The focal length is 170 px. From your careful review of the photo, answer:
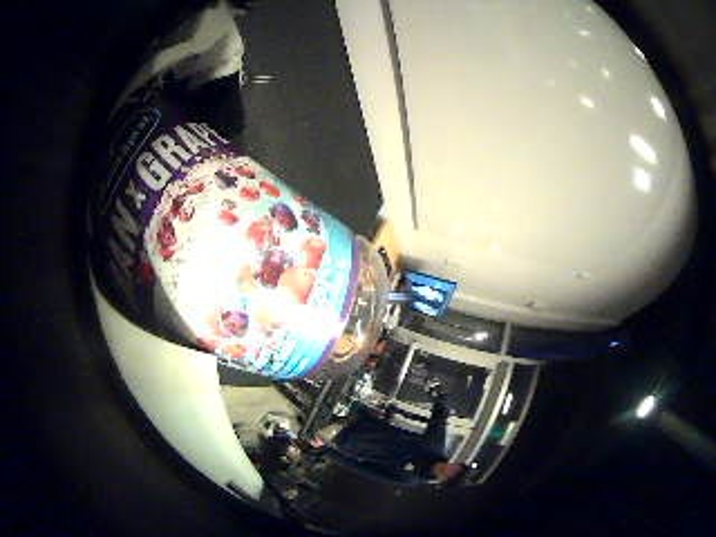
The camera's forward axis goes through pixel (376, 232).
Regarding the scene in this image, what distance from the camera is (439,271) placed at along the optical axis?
1.20 metres

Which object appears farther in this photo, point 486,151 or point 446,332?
point 446,332

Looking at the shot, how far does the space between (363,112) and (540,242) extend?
0.95m

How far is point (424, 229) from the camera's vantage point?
0.93 metres

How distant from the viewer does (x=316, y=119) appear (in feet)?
1.31

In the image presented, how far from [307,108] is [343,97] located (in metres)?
0.17

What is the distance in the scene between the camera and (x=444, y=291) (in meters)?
1.17

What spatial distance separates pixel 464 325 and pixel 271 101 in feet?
14.67

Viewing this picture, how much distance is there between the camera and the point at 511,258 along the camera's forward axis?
799 mm

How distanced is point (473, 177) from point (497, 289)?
0.96m

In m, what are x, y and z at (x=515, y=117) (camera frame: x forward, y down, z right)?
(0.365, -0.318, 0.371)

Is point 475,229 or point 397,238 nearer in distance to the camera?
point 475,229

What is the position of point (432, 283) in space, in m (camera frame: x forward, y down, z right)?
(1.135, 0.388, 0.311)

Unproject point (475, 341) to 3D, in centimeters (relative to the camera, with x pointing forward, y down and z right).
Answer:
(318.8, 261.3, 199.7)

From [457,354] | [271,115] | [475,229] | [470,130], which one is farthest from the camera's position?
[457,354]

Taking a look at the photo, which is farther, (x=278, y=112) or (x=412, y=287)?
(x=412, y=287)

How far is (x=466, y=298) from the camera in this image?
4.504 feet

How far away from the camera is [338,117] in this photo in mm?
477

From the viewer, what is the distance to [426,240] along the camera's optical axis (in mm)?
990

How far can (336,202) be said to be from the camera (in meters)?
0.54

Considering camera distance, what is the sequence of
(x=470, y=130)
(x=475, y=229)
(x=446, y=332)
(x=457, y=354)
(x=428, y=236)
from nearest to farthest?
(x=470, y=130) → (x=475, y=229) → (x=428, y=236) → (x=457, y=354) → (x=446, y=332)

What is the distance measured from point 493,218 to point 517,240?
0.636ft

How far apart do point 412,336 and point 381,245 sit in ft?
4.70
